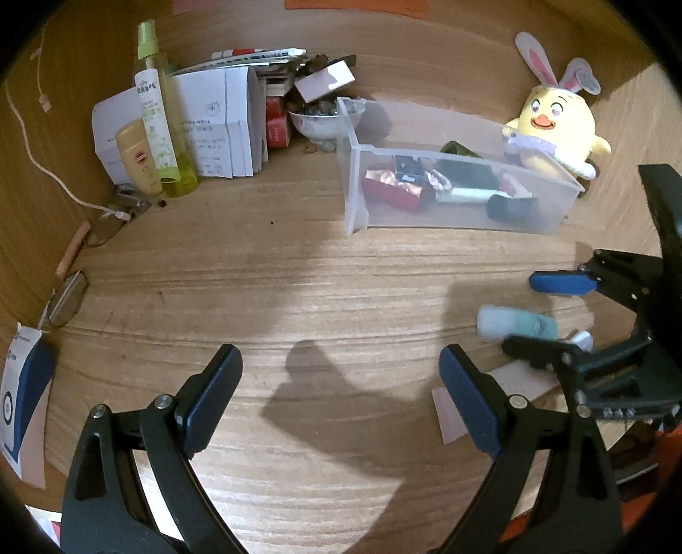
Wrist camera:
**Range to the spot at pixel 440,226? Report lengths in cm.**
I'd estimate 22.4cm.

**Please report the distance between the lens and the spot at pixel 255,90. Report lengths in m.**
It's roughly 0.221m from the lens.

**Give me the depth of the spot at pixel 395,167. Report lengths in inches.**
Approximately 6.7in.

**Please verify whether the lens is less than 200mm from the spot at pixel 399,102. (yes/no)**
no

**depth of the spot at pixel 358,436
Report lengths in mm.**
Approximately 119mm.

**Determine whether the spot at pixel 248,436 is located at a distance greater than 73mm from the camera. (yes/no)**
yes

